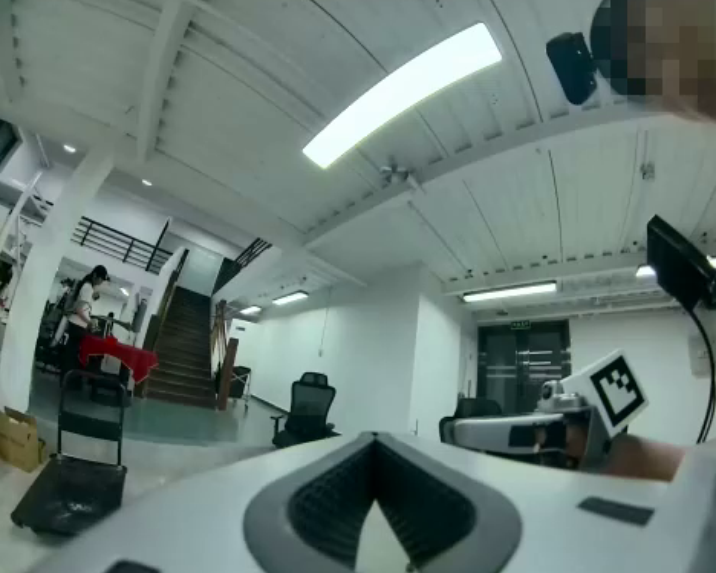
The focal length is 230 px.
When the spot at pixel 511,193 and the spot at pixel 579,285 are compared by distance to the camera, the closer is the spot at pixel 511,193.
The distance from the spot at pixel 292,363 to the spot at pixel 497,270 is 3.99 m.
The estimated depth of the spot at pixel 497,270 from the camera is 2.92 m.
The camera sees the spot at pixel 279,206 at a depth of 2.54 m.
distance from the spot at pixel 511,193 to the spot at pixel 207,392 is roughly 5.17 m
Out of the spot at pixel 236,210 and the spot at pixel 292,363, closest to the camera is the spot at pixel 236,210.
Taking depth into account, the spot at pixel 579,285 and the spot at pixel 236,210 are 4.83 m apart.
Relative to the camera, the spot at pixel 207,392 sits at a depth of 3.49 m.
